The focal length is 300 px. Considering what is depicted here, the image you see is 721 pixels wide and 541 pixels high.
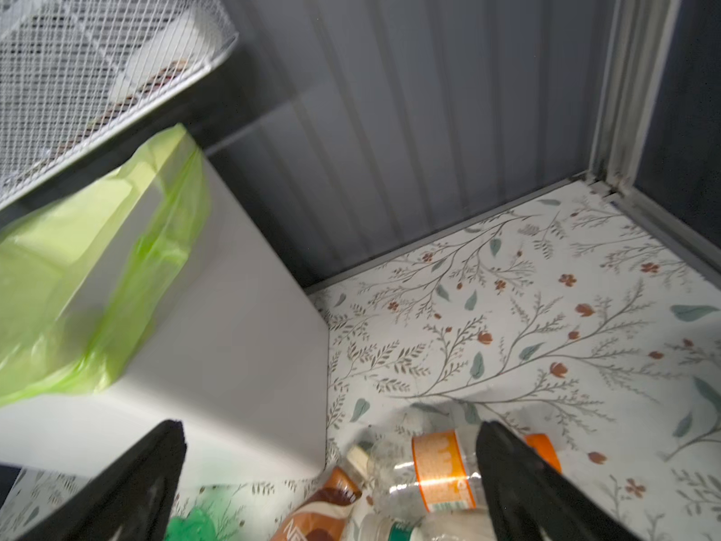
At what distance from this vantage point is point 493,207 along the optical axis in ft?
1.707

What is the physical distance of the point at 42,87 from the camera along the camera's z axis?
0.232 metres

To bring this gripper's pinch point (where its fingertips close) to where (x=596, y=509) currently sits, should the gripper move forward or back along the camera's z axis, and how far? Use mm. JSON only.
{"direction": "back", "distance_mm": 29}

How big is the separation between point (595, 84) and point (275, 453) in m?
0.547

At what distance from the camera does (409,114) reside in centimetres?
38.7

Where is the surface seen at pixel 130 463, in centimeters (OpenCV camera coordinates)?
(-5.6, 4.4, 7.0)

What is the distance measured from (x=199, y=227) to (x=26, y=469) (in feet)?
2.441

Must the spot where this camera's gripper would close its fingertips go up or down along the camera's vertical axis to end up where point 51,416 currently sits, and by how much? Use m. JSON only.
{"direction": "down", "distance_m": 0.042}

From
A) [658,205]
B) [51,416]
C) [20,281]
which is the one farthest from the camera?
[658,205]

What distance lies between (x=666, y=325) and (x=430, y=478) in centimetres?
27.8

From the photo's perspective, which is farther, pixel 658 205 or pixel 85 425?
pixel 658 205

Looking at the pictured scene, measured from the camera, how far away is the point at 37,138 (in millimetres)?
249

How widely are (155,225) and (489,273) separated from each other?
15.89 inches

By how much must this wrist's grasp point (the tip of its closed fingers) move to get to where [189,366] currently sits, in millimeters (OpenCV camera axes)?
(-109, 14, 106)

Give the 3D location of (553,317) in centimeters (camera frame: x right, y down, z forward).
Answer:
(22.1, 5.0, 37.8)

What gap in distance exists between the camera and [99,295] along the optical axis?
0.507 feet

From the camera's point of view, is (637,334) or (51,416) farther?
(637,334)

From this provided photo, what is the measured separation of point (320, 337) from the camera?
452 mm

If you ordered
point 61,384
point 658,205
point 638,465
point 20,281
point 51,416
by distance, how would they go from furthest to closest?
1. point 658,205
2. point 20,281
3. point 638,465
4. point 51,416
5. point 61,384

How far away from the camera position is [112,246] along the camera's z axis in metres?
0.170

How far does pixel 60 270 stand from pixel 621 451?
593 mm

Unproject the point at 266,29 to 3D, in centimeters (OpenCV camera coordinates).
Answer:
(-9.7, -23.0, 29.5)

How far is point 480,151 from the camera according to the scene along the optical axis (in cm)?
44.4

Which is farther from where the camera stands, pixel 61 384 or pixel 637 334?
pixel 637 334

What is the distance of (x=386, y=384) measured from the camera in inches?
15.77

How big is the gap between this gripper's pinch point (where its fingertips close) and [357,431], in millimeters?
314

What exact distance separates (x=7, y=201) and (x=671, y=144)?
2.255 feet
